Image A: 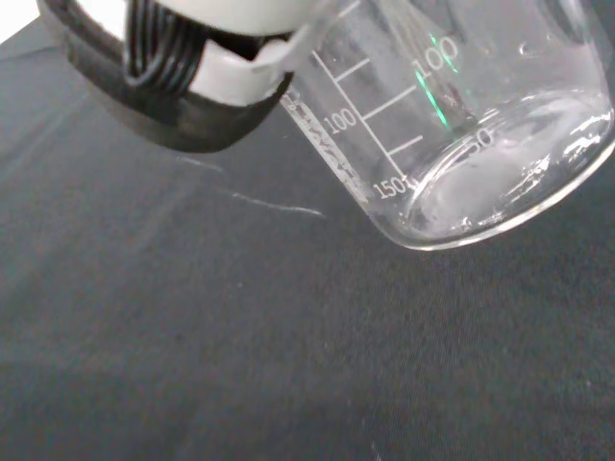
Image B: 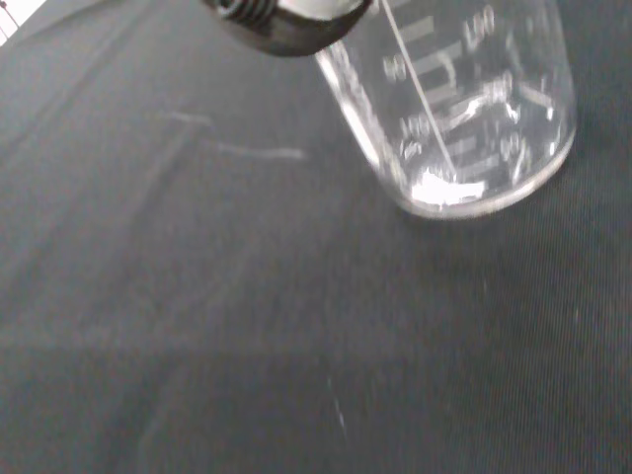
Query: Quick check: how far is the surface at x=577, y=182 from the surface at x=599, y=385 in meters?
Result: 0.063 m
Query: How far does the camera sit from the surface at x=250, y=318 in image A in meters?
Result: 0.230 m
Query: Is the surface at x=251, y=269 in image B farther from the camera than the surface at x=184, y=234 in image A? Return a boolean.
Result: false
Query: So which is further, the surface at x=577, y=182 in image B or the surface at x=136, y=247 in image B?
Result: the surface at x=136, y=247 in image B
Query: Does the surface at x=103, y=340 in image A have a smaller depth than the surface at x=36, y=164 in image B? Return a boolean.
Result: true
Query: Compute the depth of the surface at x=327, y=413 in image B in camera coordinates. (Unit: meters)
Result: 0.163 m
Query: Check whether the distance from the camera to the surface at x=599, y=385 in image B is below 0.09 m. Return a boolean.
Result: false
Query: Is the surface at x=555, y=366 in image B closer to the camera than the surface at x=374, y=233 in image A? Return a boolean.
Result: true
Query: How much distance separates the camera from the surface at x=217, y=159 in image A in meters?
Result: 0.332 m
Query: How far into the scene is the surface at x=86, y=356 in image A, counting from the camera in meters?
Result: 0.241 m
